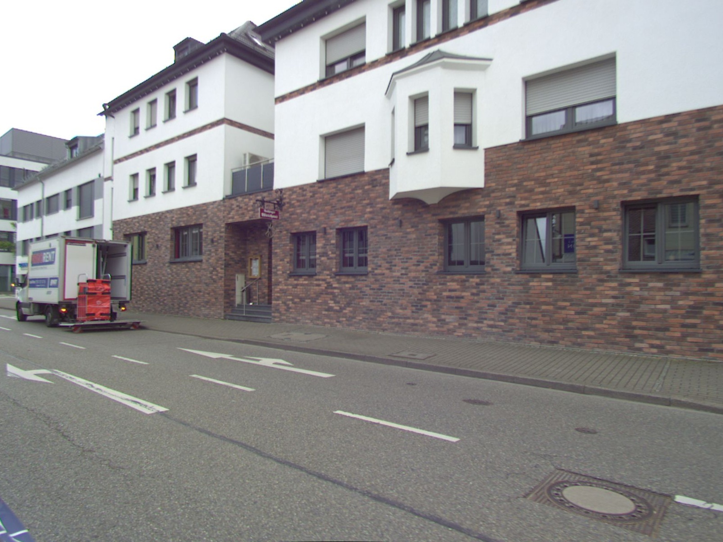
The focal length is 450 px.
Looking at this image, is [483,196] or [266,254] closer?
[483,196]

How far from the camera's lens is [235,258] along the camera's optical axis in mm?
16524

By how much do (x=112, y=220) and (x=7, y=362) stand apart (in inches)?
625

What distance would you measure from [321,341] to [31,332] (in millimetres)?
9584

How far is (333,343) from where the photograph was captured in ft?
35.1

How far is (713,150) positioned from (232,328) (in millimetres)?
12290

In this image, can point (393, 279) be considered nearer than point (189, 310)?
Yes

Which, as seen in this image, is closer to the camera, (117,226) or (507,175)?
(507,175)

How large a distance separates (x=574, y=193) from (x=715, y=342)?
337 centimetres

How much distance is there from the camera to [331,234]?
1294cm

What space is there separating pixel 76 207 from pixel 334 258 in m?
23.8

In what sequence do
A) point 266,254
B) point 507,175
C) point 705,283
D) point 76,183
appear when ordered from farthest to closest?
point 76,183 > point 266,254 > point 507,175 > point 705,283

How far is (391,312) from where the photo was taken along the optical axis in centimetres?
1166

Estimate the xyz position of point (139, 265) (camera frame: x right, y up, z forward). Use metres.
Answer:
(-10.01, 0.23, 19.89)

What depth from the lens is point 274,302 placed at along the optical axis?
1631cm

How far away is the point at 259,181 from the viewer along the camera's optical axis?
15450 millimetres

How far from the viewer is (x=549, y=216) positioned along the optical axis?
9.56m

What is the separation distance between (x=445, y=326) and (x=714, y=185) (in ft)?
18.2

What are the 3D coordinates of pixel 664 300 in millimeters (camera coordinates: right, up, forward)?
(5273, -502, 8139)

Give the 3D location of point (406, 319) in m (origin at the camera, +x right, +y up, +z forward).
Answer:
(1.12, -1.17, 11.37)

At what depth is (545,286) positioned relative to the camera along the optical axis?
9.39 m

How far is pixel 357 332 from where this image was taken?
12.1 m

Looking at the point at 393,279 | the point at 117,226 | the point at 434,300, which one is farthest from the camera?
the point at 117,226
